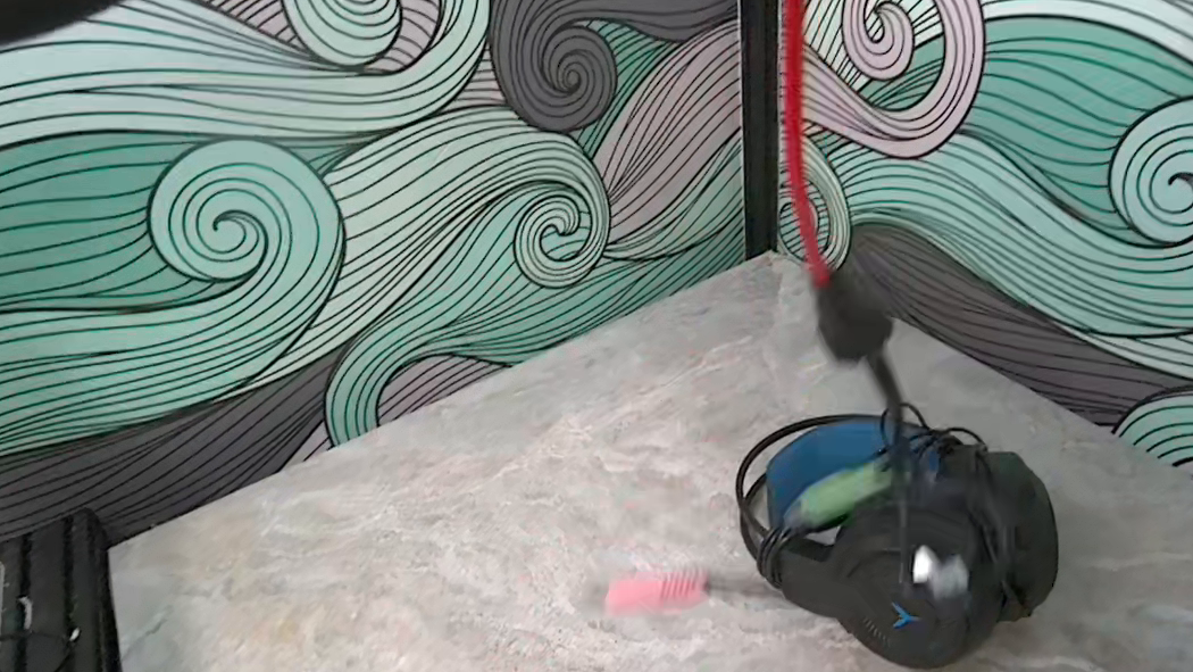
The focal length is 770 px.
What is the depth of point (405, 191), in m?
0.701
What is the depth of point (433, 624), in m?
0.539
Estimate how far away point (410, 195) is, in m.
0.706
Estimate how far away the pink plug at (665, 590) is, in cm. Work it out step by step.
True size ≈ 7.2 cm
Edges: (606, 596), (708, 587)
Size in the image = √((708 − 606)² + (596 − 587)²) = 102 px
Distance from the camera = focal length × true size ÷ size in the image = 770 × 7.2 ÷ 102 = 54.4 cm
